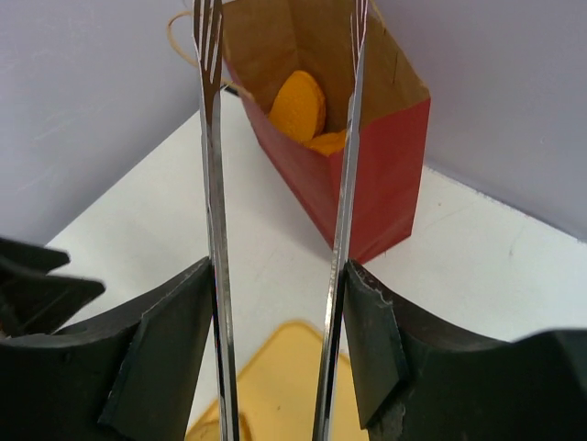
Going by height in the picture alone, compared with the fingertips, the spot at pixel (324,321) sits lower.
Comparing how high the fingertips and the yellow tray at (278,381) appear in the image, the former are higher.
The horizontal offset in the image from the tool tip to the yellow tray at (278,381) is 15 millimetres to the left.
